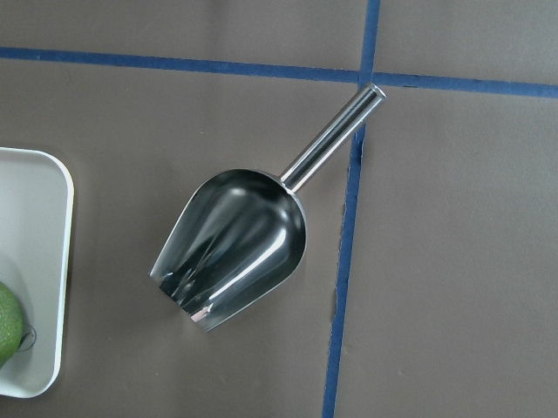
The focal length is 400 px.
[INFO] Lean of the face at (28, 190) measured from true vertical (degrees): 89 deg
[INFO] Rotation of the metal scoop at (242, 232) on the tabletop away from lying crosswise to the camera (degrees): 46 deg
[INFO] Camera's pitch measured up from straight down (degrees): 7 deg
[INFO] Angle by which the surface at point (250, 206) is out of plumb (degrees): 81 deg
